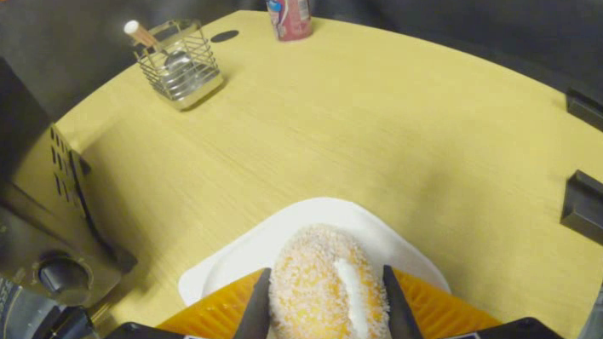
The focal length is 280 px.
**Question:** Which is farther from the spot the photo was taken from, the point at (x=458, y=129) or the point at (x=258, y=48)?
**Answer:** point at (x=258, y=48)

**Question:** Which is farther from the spot the photo was taken from, the point at (x=238, y=205) or the point at (x=476, y=10)?
**Answer:** point at (x=476, y=10)

**Question:** Which is farther from the spot the photo was taken from, the point at (x=261, y=259) or the point at (x=239, y=209)?
**Answer:** point at (x=239, y=209)

**Question:** distance camera the point at (x=512, y=248)
Report lengths in centimetres. Round it.
**Answer:** 15

**Question:** How much is the distance from the point at (x=239, y=209) to the point at (x=476, y=10)? Report lengths in centimetres. Round it.
**Answer:** 62

